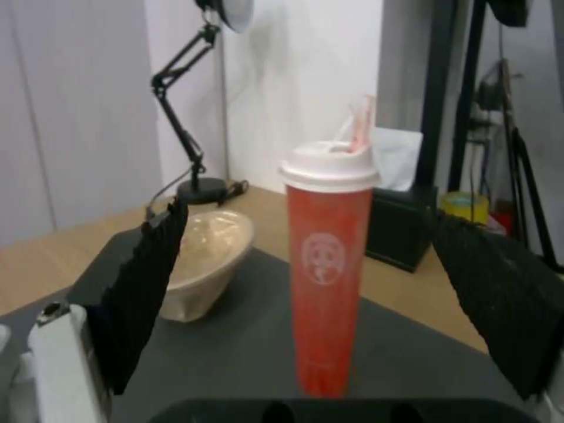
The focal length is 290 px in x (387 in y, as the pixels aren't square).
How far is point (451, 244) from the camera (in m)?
0.109
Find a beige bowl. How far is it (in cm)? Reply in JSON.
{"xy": [216, 242], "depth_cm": 49.8}
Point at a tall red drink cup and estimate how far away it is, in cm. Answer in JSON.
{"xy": [329, 181], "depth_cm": 22.7}
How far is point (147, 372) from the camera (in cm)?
33.6
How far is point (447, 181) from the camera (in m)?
1.153
